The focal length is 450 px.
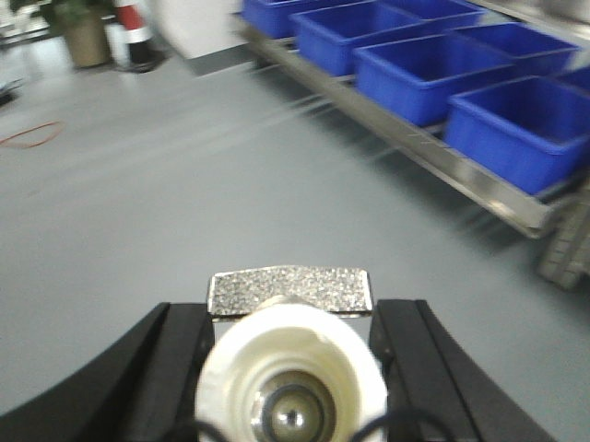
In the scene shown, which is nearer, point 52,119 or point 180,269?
point 180,269

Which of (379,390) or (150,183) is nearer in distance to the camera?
(379,390)

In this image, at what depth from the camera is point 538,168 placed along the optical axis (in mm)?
1206

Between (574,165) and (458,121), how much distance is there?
0.328m

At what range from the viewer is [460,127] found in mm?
1347

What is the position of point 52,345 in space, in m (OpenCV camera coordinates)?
(-0.685, 0.431, 1.363)

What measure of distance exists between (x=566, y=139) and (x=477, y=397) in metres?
1.705

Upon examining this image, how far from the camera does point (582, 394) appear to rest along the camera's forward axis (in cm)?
121.5

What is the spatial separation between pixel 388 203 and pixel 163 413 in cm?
171.4

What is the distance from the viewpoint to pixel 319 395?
11.9 centimetres

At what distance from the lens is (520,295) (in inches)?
56.89

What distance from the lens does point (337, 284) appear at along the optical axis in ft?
0.735

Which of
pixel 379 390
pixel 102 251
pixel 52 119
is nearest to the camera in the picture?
pixel 379 390

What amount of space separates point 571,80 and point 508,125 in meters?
0.562

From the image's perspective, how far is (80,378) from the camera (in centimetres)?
9.2

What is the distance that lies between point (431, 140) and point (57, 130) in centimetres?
170.7

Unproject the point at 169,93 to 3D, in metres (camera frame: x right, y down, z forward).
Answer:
(-0.595, -0.560, 2.384)

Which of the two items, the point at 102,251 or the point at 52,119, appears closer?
the point at 102,251

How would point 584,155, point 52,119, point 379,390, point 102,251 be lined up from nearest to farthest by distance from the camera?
1. point 379,390
2. point 584,155
3. point 102,251
4. point 52,119

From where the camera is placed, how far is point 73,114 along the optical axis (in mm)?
2277

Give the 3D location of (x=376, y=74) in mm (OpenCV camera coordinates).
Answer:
(317, -432, 1557)

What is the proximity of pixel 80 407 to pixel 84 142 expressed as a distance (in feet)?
7.292

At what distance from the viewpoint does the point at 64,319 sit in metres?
1.426
